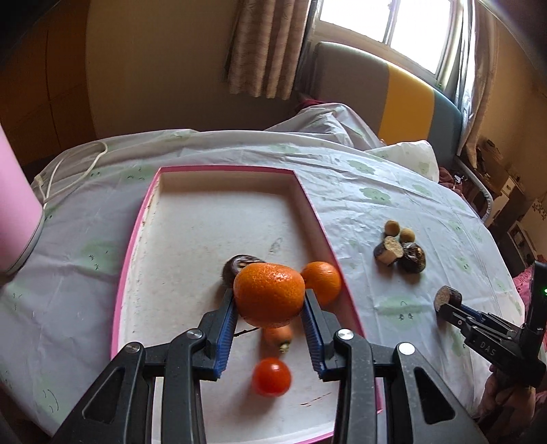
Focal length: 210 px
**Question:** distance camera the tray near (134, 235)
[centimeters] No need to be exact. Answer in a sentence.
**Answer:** In this image, the depth of the tray near (134, 235) is roughly 17 centimetres.

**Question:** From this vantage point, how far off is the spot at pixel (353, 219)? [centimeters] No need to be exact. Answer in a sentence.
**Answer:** Measured from the camera, the spot at pixel (353, 219) is 28 centimetres away.

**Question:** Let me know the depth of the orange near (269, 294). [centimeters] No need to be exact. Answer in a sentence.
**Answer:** Seen from the camera, the orange near (269, 294) lies at a depth of 10 centimetres.

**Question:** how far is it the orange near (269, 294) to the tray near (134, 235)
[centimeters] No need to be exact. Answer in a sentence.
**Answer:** The direct distance between the orange near (269, 294) and the tray near (134, 235) works out to 15 centimetres.

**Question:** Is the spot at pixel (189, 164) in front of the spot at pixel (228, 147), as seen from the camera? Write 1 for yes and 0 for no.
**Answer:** 1

